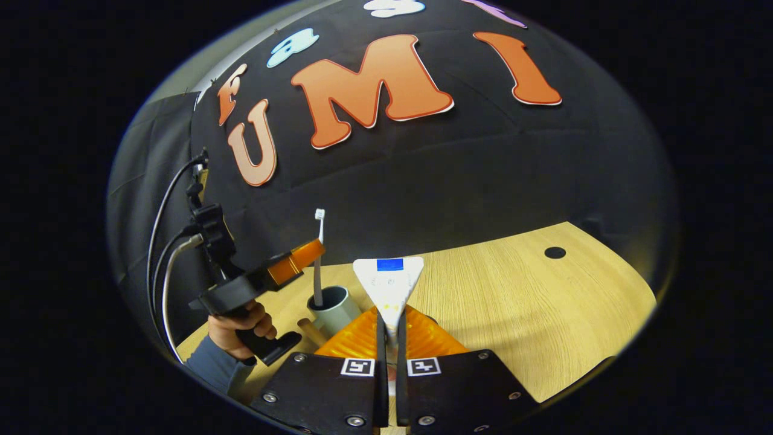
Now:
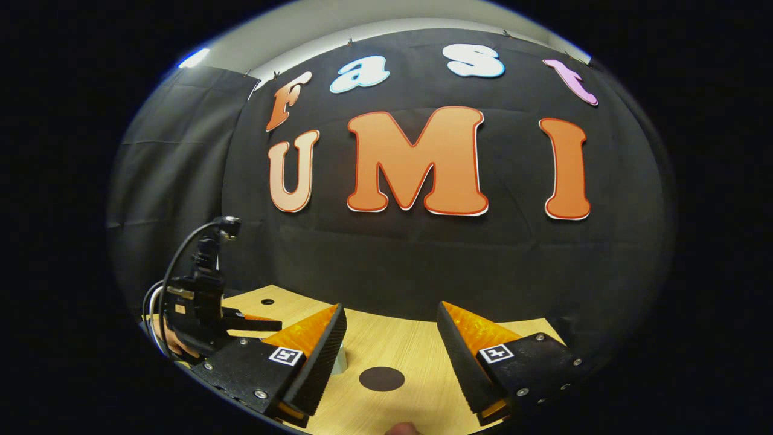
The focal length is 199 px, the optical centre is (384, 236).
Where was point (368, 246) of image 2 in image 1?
[349, 179]
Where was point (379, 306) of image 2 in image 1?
[385, 241]
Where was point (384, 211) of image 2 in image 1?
[350, 136]
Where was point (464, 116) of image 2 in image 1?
[398, 40]
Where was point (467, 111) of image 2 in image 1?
[400, 36]
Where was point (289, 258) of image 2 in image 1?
[280, 228]
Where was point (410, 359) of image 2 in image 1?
[440, 285]
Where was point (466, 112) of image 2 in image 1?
[399, 37]
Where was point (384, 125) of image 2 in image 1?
[325, 68]
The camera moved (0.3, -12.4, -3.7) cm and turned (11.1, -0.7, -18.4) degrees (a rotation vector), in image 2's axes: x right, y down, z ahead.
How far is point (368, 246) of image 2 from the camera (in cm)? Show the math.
Same point in image 1: (349, 179)
Lens distortion: too large to triangulate
Depth by eye ≈ 56.4 cm
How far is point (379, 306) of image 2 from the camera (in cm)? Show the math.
Same point in image 1: (385, 241)
Lens distortion: too large to triangulate
Depth by eye ≈ 59.5 cm
